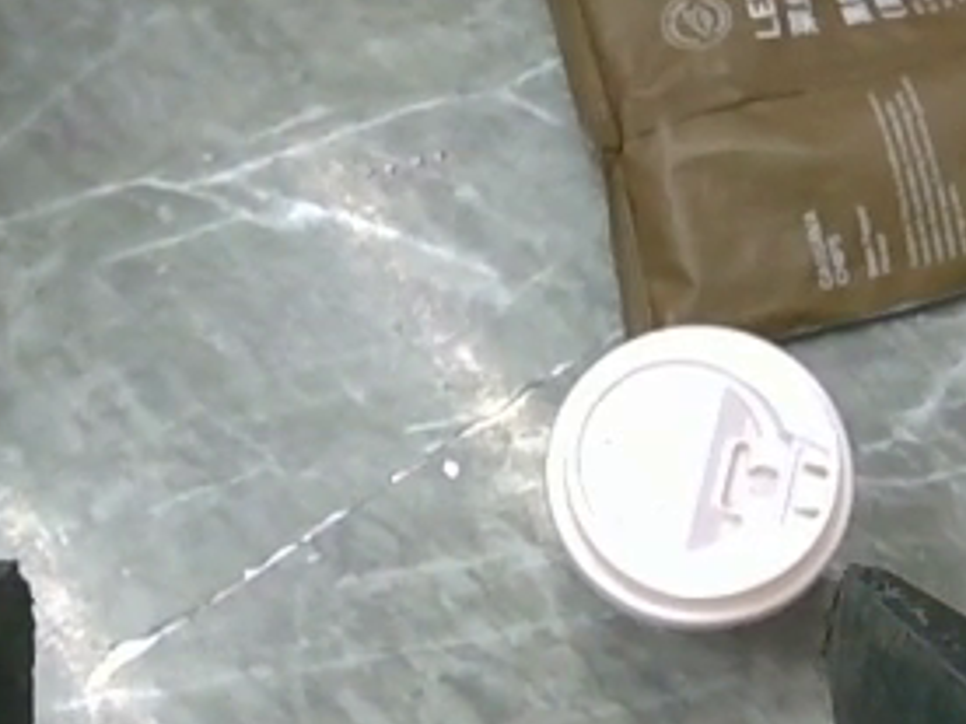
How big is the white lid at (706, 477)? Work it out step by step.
Physical size ≈ 8.5 cm
Opposite edges: (551, 477), (852, 477)
Size in the image = 852 - 551 = 301 px
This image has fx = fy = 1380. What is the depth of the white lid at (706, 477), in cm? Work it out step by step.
Distance from the camera = focal length · physical size / size in the image = 1380 · 8.5 / 301 = 39.0 cm
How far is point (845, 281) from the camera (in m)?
0.51
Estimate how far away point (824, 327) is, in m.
0.51
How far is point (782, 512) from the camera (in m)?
0.39
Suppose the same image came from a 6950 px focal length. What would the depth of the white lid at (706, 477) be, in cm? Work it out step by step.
Distance from the camera = focal length · physical size / size in the image = 6950 · 8.5 / 301 = 196.3 cm
